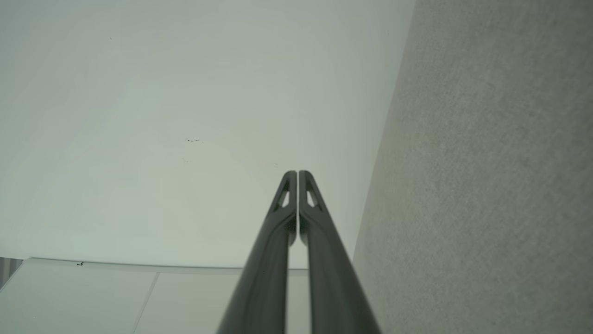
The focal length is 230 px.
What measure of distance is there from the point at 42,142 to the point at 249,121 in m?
0.719

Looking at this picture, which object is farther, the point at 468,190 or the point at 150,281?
the point at 150,281

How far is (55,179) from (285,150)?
879 mm

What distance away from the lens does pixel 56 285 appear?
2.771ft

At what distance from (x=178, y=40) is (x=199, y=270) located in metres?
0.943

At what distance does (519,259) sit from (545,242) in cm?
2.3

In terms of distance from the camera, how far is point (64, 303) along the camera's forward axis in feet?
2.588

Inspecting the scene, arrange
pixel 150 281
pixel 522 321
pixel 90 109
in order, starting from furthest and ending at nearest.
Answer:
pixel 150 281, pixel 90 109, pixel 522 321

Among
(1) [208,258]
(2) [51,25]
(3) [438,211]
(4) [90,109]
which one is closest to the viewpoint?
(3) [438,211]

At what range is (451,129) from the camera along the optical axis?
0.671ft

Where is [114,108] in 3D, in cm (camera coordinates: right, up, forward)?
(-52.5, 15.9, 64.5)

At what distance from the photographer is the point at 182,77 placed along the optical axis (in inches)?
23.06

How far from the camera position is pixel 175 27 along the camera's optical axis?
0.520 m

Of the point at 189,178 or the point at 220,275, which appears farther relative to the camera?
the point at 220,275

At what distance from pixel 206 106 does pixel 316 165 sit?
366mm

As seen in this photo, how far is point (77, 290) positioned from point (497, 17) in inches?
53.98

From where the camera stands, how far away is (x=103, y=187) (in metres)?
0.820

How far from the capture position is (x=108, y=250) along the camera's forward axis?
1058mm

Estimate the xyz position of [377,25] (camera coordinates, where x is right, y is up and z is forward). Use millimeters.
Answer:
(183, 305, 494)

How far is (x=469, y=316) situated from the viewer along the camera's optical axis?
0.603 feet

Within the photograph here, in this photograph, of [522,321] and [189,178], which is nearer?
[522,321]

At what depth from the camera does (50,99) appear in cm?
63.1

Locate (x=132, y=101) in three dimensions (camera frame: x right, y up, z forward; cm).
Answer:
(-46.0, 17.4, 63.0)
